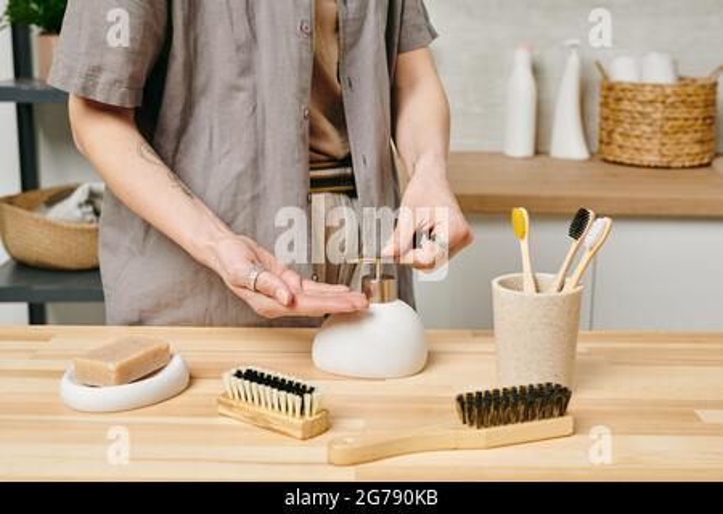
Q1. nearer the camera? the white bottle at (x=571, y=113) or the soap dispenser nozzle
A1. The soap dispenser nozzle

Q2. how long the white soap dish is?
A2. 0.11 m

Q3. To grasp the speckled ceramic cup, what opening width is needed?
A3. 0.08 m

